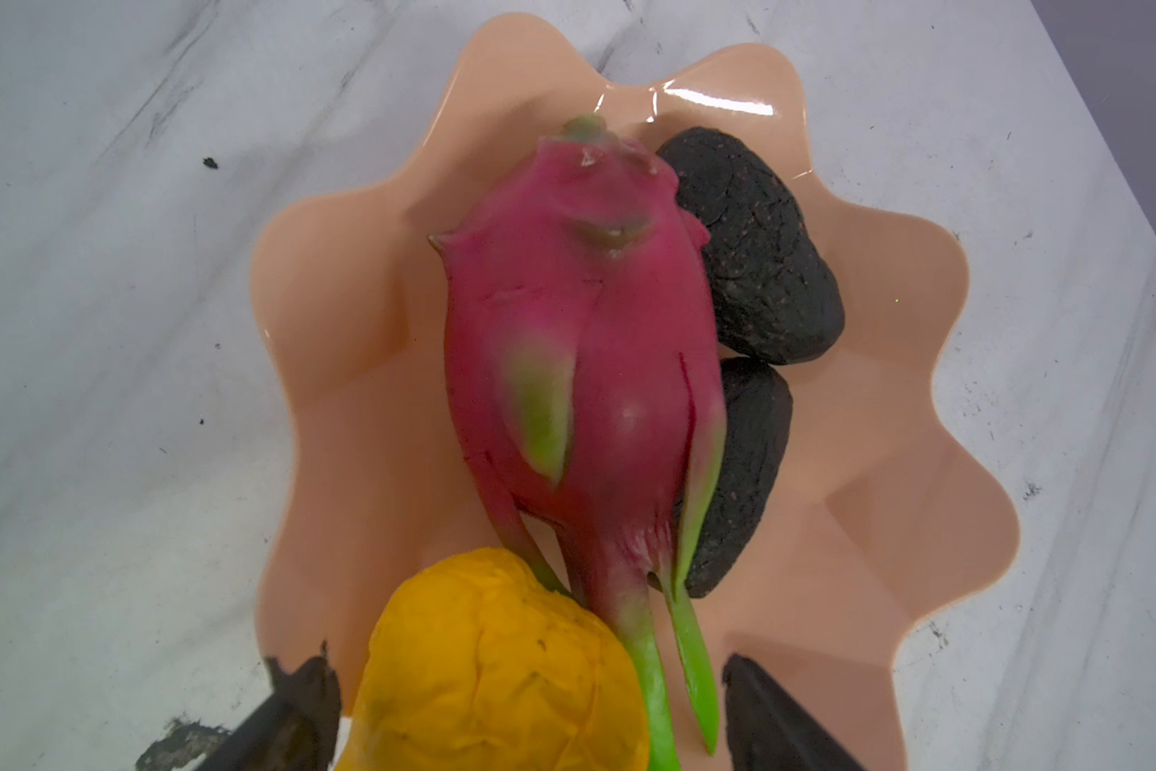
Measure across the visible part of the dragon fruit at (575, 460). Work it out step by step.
Physical span ≈ 6.8 cm
Edge pixels: (471, 472), (723, 444)
Span in the image = sqrt((723 - 471)^2 + (472 - 444)^2) = 254 px
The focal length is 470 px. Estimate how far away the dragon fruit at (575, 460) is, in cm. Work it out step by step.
Depth = focal length * physical span / span in the image = 470 * 6.8 / 254 = 12.6 cm
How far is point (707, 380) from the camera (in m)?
0.118
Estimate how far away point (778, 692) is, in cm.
8.2
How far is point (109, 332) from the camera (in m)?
0.176
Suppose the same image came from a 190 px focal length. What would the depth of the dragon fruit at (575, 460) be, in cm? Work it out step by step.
Depth = focal length * physical span / span in the image = 190 * 6.8 / 254 = 5.1 cm
